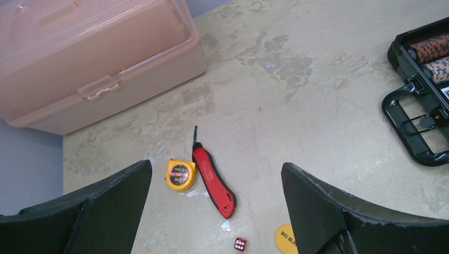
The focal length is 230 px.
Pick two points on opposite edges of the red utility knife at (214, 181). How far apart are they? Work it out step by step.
True span ≈ 16.0 cm
Edges: (193, 143), (232, 214)
Apparent span = √((232 - 193)² + (214 - 143)²) = 81 px
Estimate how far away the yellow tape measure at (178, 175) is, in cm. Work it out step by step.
True span ≈ 5.8 cm
Edges: (166, 174), (195, 178)
Apparent span = √((195 - 166)² + (178 - 174)²) = 29 px
Distance = focal length · true span / apparent span = 230 · 5.8 / 29 = 46.0 cm
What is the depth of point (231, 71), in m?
0.52
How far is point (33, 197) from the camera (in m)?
0.47
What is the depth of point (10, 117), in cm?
44.4
